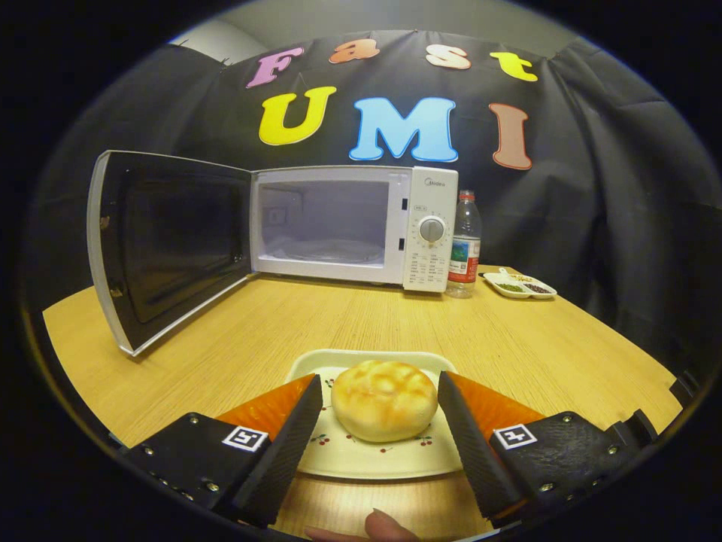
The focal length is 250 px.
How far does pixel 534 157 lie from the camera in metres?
0.57

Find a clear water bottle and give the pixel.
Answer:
(465, 245)

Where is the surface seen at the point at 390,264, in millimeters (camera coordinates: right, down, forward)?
(53, -13, 439)

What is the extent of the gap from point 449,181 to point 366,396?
14.03 inches

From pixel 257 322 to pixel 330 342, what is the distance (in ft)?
0.38

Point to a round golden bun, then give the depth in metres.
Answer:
(384, 400), 0.130 metres

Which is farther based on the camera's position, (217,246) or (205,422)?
(217,246)

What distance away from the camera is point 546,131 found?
0.53 meters

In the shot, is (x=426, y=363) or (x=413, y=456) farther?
(x=426, y=363)

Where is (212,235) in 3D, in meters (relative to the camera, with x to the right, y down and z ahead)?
(-0.241, -0.068, 0.344)

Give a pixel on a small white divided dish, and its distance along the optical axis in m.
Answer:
(519, 286), 0.467 m

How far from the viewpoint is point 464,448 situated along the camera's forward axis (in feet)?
0.24

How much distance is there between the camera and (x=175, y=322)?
259 mm

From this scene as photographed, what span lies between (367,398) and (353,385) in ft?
0.05

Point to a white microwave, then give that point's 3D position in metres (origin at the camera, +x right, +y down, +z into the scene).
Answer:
(353,226), at (-0.016, -0.098, 0.474)

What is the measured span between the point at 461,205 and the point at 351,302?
271 mm

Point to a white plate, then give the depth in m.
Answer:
(375, 460), 0.115 m

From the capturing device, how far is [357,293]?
0.43m

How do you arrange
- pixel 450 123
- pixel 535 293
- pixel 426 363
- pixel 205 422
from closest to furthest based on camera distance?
pixel 205 422
pixel 426 363
pixel 535 293
pixel 450 123

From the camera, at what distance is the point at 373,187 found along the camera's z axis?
0.42m

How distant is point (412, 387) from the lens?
139 millimetres

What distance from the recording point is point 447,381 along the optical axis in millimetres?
129
